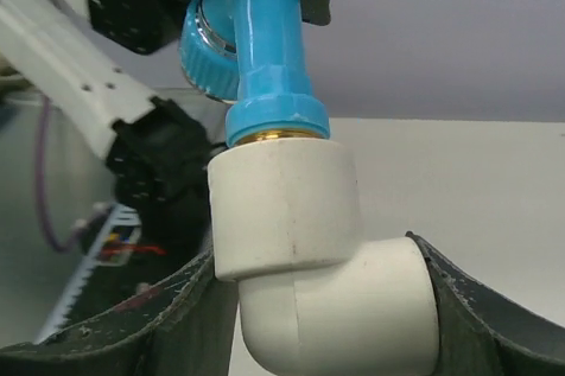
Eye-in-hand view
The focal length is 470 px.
Q1. If a finger tracing straight across the picture must touch the white elbow fitting before the bright blue faucet, does it start from the right or left?
A1. Right.

Q2. To stop the white elbow fitting from being pushed sideways into the bright blue faucet, which side of the white elbow fitting should a stopper go on, left or right, as the camera sees it?
A2. Left.

